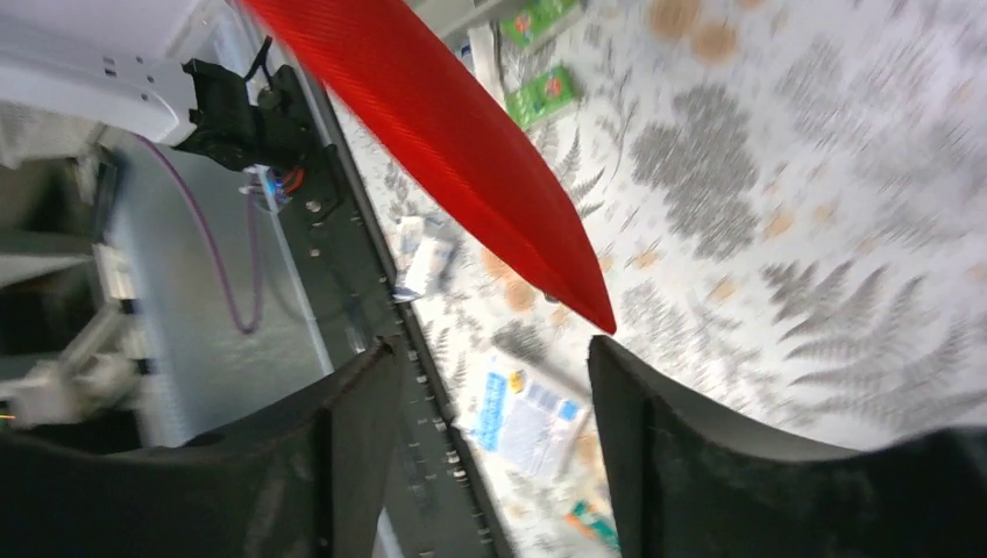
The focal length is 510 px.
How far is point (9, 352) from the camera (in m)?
2.188
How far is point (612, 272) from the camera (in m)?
0.411
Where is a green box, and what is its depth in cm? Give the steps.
Pixel: (546, 95)
Endpoints: (532, 79), (551, 117)
Size in pixels = sqrt((551 - 532)^2 + (117 - 79)^2) = 42 px
True size: about 3.7 cm
Depth = focal length * true size / size in pixels = 510 * 3.7 / 42 = 44.9 cm
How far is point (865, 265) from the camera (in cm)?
32.5
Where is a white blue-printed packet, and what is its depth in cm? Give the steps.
Pixel: (523, 417)
Endpoints: (468, 386), (573, 444)
Size in pixels = sqrt((573 - 468)^2 + (444 - 386)^2) = 120 px
True size: about 10.6 cm
Depth = focal length * true size / size in pixels = 510 * 10.6 / 120 = 45.0 cm
